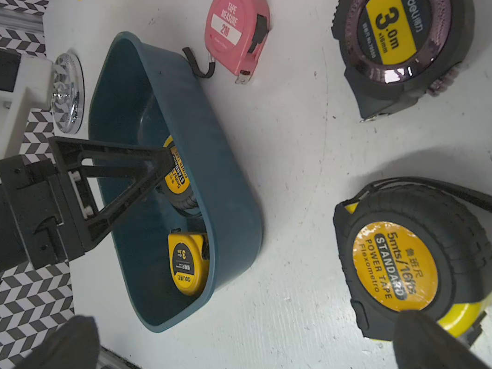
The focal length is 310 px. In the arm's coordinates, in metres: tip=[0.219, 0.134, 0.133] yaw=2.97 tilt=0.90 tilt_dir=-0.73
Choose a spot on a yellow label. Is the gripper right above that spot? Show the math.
Yellow label: pixel (395, 266)
Going straight down, the gripper lands at: (364, 248)
Offset right in the picture ≈ 0.014 m
Offset up in the picture ≈ -0.005 m
Picture right, in the arm's axes = (cos(yaw), sin(yaw)) = (cos(2.97), sin(2.97)) = (-0.985, 0.171)
Picture up, in the arm's axes = (-sin(yaw), cos(yaw)) = (-0.171, -0.985)
Move = offset right · picture right + offset up · picture up = 0.014 · (-0.985, 0.171) + (-0.005) · (-0.171, -0.985) = (-0.013, 0.007) m
Target = tip + move = (0.219, 0.134) + (-0.013, 0.007) = (0.206, 0.141) m
Distance to move = √((-0.013)² + 0.007²) = 0.015 m
Lined up (within 0.02 m)? 0.015 < 0.02, so yes
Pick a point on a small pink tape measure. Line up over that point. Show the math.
Small pink tape measure: pixel (238, 21)
Going straight down, the gripper lands at: (364, 248)
Offset right in the picture ≈ -0.100 m
Offset up in the picture ≈ 0.131 m
Picture right, in the arm's axes = (cos(yaw), sin(yaw)) = (cos(2.97), sin(2.97)) = (-0.985, 0.171)
Picture up, in the arm's axes = (-sin(yaw), cos(yaw)) = (-0.171, -0.985)
Move = offset right · picture right + offset up · picture up = -0.100 · (-0.985, 0.171) + 0.131 · (-0.171, -0.985) = (0.076, -0.146) m
Target = tip + move = (0.219, 0.134) + (0.076, -0.146) = (0.295, -0.012) m
Distance to move = √(0.076² + (-0.146)²) = 0.165 m
Lined up to begin with (within 0.02 m)? 0.165 ≥ 0.02, so no
